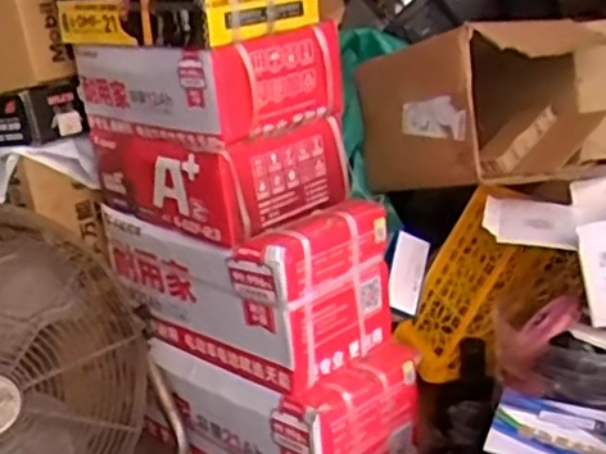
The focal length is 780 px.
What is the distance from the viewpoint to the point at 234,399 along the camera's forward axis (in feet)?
3.580

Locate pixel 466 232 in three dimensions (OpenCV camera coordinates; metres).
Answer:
(0.248, 0.009, 1.200)

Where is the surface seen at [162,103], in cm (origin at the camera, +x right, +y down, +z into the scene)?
(-18.3, -16.1, 101.3)

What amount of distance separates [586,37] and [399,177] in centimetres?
34.1

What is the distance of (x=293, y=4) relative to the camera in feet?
3.283

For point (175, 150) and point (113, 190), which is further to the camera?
point (113, 190)

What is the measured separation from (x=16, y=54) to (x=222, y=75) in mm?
404

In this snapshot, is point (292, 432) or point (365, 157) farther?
point (365, 157)

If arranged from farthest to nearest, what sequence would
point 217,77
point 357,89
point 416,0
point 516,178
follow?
1. point 416,0
2. point 357,89
3. point 516,178
4. point 217,77

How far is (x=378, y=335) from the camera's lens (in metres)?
1.124

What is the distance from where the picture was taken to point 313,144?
107.1cm

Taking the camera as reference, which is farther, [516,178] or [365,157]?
[365,157]

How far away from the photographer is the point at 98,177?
1.237 meters

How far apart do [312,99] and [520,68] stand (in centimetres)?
30.2

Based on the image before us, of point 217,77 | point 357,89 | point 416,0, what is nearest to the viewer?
point 217,77

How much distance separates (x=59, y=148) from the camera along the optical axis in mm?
1183

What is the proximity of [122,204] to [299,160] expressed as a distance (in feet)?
0.993

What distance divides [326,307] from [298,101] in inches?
10.75

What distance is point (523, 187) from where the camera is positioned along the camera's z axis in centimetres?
112.0

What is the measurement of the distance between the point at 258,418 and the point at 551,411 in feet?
1.239

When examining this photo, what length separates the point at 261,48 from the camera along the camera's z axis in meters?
0.963

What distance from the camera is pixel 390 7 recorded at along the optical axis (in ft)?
6.270

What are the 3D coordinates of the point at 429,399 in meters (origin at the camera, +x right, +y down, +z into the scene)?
(0.189, 0.259, 1.189)
